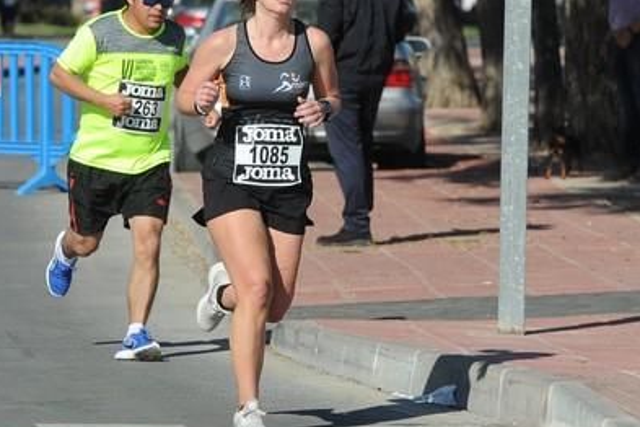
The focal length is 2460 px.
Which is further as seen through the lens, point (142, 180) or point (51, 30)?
point (51, 30)

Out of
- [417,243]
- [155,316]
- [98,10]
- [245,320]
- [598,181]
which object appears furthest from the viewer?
[98,10]

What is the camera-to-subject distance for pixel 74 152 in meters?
11.8

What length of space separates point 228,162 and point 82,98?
2276mm

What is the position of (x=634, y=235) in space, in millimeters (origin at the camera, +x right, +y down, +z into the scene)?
(2090, 146, 16371)

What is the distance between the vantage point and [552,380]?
9970mm

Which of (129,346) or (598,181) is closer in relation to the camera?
(129,346)

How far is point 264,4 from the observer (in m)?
9.40

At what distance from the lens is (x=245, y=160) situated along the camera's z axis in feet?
30.5

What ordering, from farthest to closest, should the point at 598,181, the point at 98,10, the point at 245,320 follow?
the point at 98,10, the point at 598,181, the point at 245,320

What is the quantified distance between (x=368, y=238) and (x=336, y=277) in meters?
1.46

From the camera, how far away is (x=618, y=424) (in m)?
9.26

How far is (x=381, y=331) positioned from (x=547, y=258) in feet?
11.9

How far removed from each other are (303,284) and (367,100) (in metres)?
1.90

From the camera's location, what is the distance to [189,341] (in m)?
12.4

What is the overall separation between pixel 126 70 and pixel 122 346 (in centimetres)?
133

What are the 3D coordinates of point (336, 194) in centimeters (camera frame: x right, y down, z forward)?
(13, -14, 1893)

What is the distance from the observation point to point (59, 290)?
1210cm

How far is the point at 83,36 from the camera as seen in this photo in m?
11.7

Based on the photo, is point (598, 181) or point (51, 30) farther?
point (51, 30)

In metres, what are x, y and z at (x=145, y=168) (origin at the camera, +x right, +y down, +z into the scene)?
(-0.83, -0.21, 11.63)

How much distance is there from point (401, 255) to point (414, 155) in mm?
6936

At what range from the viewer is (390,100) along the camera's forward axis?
21.3 m
